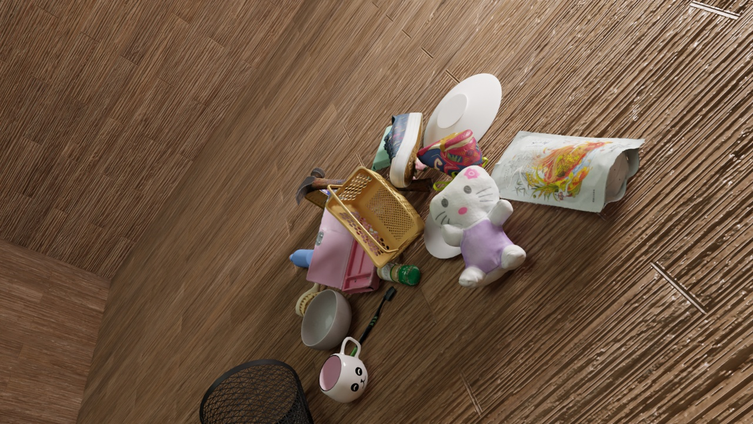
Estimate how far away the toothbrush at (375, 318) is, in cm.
111.9
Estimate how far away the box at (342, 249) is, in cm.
122.9
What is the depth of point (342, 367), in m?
1.02
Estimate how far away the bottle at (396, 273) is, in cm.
110.7
